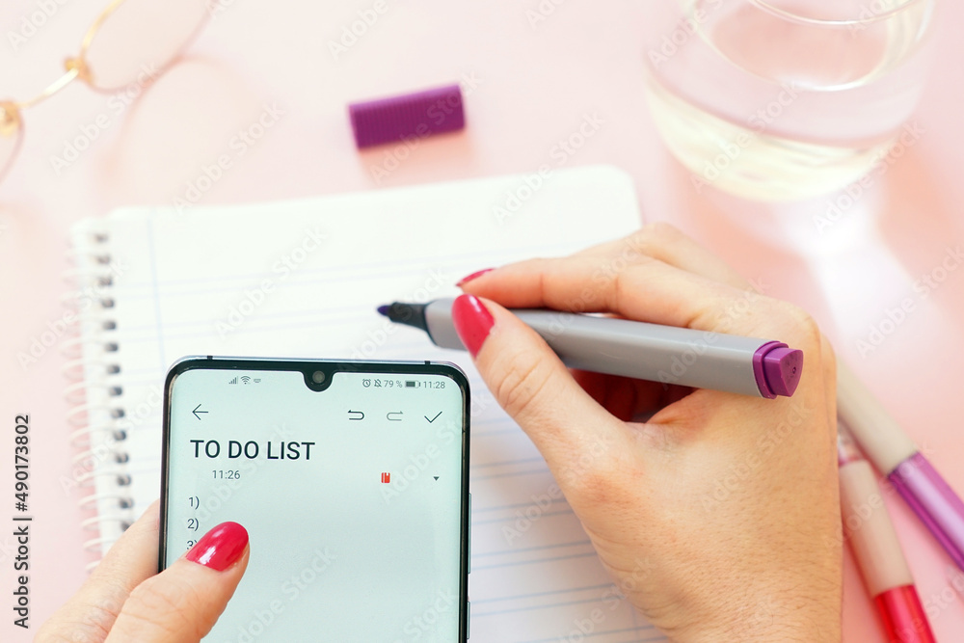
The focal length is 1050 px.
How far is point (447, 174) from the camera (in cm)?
34.9
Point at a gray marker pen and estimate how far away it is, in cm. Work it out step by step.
Location: (638, 348)
Endpoints: (378, 310), (800, 374)
Apparent size = √((800 − 378)² + (374 − 310)²) = 427 px
True size ≈ 11.1 cm
Depth = focal length × true size / apparent size = 1050 × 11.1 / 427 = 27.3 cm
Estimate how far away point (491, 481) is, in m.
0.318
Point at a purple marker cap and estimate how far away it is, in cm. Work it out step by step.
Location: (407, 116)
Endpoints: (352, 126), (462, 106)
Apparent size = √((462 − 352)² + (126 − 106)²) = 112 px
True size ≈ 3.7 cm
Depth = focal length × true size / apparent size = 1050 × 3.7 / 112 = 34.7 cm
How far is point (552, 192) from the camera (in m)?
0.344
